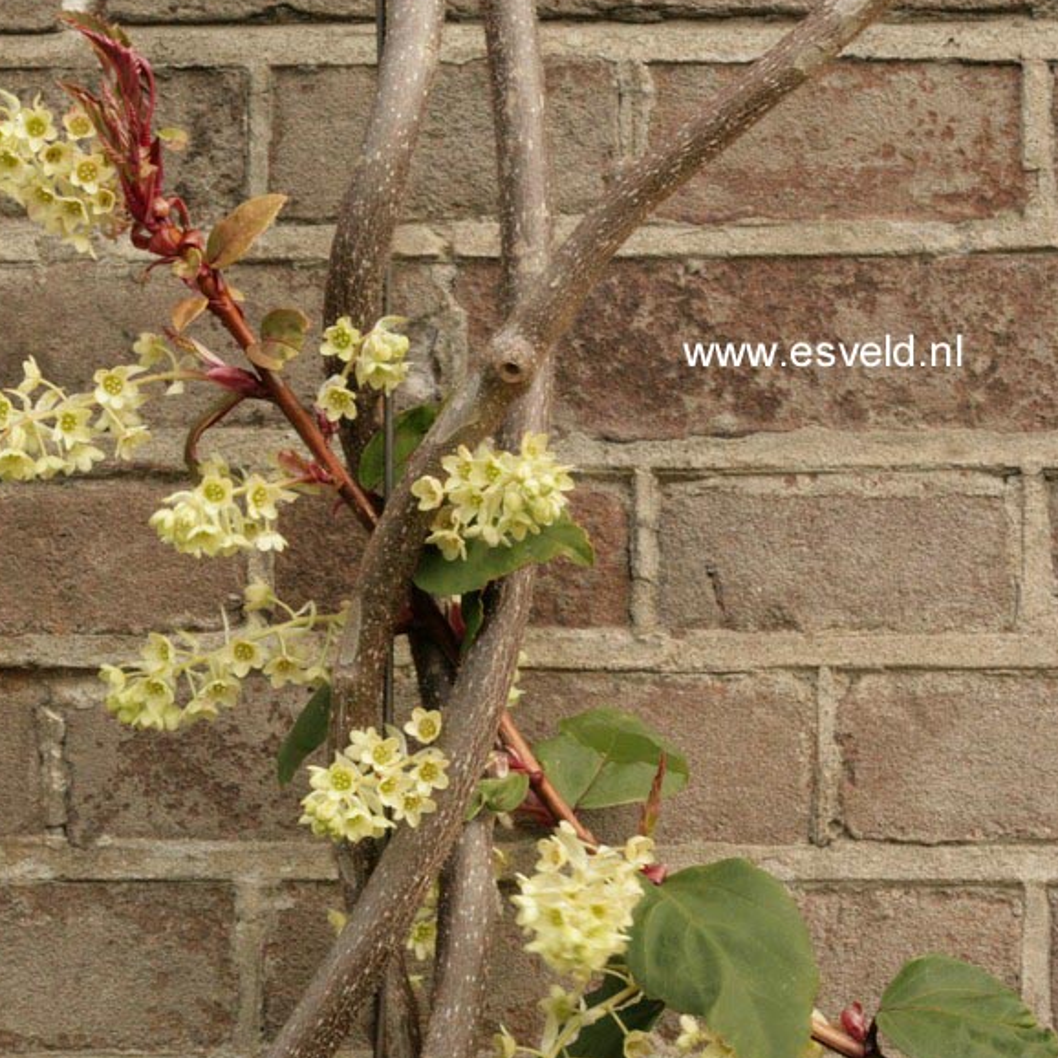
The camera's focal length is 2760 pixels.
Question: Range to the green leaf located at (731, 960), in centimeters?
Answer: Maybe 74.2cm.

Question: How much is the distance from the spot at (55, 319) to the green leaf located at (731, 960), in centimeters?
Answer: ~30.3cm

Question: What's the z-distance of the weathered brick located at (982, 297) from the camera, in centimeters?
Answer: The depth is 87.1cm.

